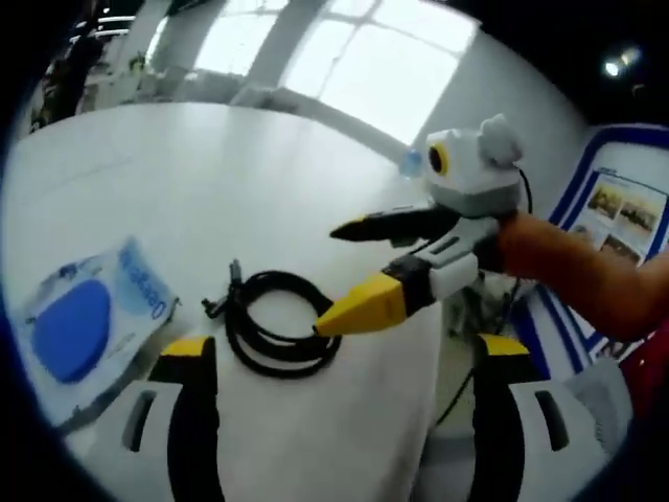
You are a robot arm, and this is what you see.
How far from the camera would you say pixel (485, 153) is? No need to be exact. Write numbers in words. One hundred twenty-four millimetres
Depth to pixel (249, 186), please. No need to be exact. Write numbers in words. Three hundred forty-three millimetres
Does the camera see pixel (275, 77) at a greater distance than pixel (187, 323)? Yes
How far are pixel (367, 410) and pixel (485, 153) from each other? No need to be exact. Write numbers in words. Two hundred twenty-two millimetres
Need depth of pixel (367, 410) from the camera. No need to be exact. Write numbers in words. One hundred fifty millimetres
is pixel (289, 272) nearer to camera compared to pixel (175, 252) No
